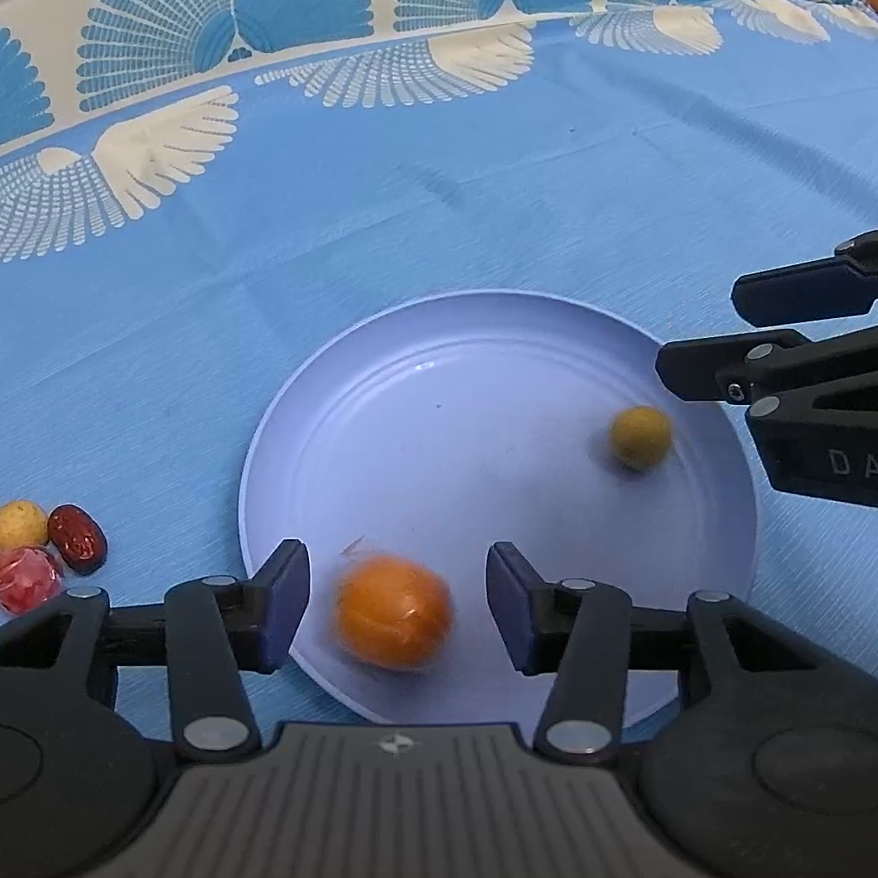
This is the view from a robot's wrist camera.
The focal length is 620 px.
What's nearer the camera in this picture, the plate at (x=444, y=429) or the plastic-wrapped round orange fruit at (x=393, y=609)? The plastic-wrapped round orange fruit is closer.
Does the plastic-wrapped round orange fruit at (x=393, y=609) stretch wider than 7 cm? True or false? false
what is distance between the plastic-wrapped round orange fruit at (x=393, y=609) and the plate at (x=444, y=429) Roughly 10.4 cm in a straight line.
